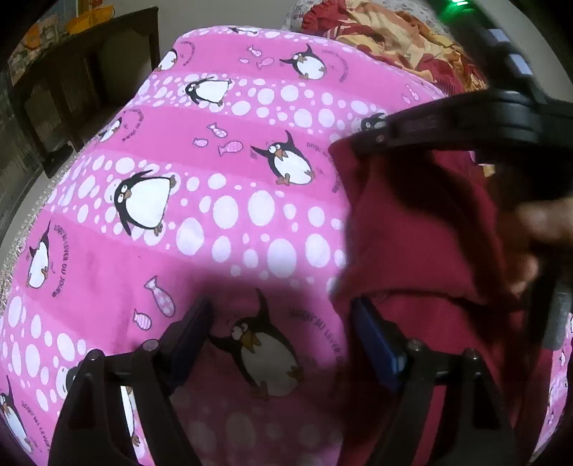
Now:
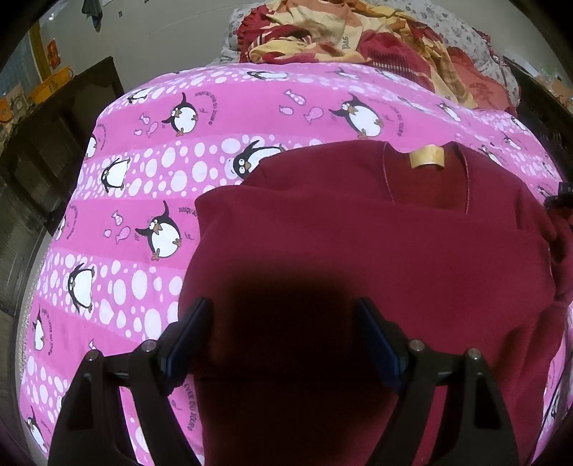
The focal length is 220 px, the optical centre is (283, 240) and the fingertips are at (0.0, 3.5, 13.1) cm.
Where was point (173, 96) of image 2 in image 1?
[294, 42]
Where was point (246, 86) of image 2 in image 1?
[373, 65]
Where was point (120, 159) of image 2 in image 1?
[216, 78]
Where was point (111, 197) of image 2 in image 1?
[204, 109]
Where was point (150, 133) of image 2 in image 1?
[261, 65]
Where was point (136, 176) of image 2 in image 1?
[242, 99]
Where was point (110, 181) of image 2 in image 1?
[201, 94]
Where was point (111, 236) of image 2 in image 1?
[209, 146]
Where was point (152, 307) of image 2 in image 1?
[282, 236]
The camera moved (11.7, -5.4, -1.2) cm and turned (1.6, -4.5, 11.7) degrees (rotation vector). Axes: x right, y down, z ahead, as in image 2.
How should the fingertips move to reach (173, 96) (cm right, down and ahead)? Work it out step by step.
Match in image 1: (294, 42)
Lens distortion: too large to triangulate
Depth: about 20.5 cm
Right of the camera: about -13.7 cm
Down from the camera: about -17.8 cm
Offset = (right, down, depth) - fingertips = (-13.7, -17.8, 20.5) - (0.0, 3.5, 13.1) = (-13.7, -21.3, 7.4) cm
Would closing now pinch that exact spot? no
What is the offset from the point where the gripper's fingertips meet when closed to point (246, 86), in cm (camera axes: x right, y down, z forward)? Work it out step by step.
Match in image 1: (373, 65)
Lens distortion: too large to triangulate
Depth: about 19.4 cm
Right of the camera: about -4.0 cm
Down from the camera: about -16.6 cm
Offset = (right, down, depth) - fingertips = (-4.0, -16.6, 19.4) - (0.0, 3.5, 13.1) = (-4.0, -20.1, 6.3) cm
Would closing now pinch that exact spot? no
